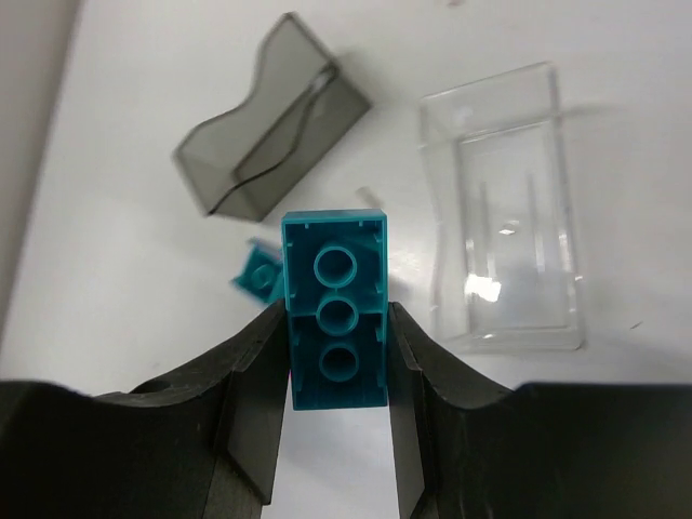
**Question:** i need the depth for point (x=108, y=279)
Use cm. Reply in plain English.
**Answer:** I'd say 51.1 centimetres.

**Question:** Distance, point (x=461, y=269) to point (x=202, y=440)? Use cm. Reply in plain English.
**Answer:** I'd say 26.5 centimetres.

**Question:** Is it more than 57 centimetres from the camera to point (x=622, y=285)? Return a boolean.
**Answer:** False

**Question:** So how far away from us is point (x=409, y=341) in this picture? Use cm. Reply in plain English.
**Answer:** Close to 10.4 centimetres.

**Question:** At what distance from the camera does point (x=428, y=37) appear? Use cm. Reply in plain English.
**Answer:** Depth: 33.9 centimetres.

